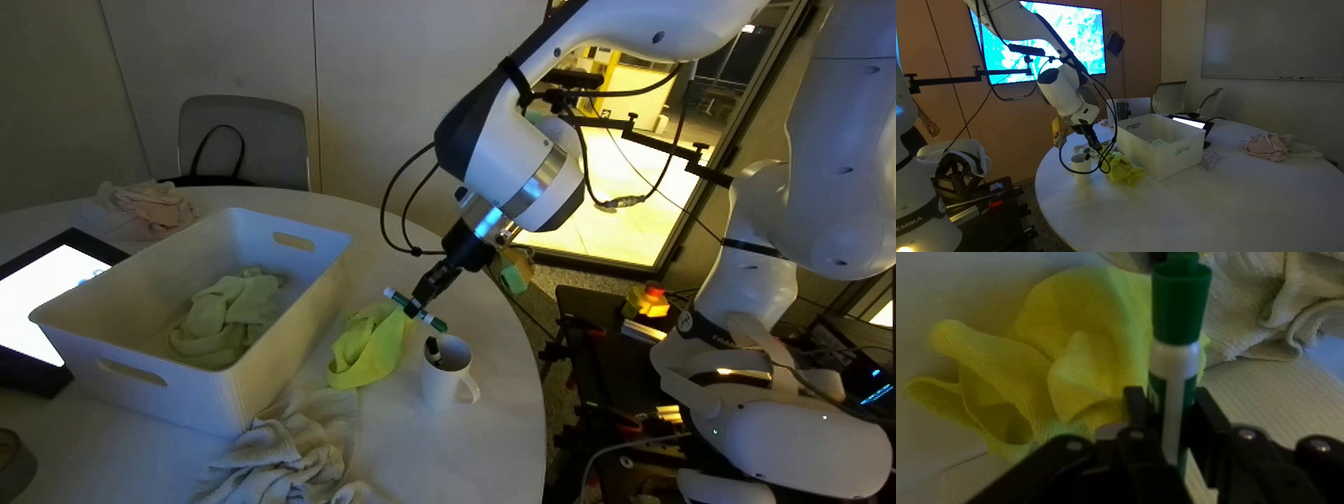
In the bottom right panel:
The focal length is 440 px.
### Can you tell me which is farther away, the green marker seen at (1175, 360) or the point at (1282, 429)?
point at (1282, 429)

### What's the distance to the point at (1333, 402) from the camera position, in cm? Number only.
37.4

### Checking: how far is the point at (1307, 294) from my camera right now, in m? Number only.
0.350

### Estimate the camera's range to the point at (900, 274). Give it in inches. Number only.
9.5

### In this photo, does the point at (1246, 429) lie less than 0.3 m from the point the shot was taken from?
Yes

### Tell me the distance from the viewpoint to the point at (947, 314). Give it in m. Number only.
0.270

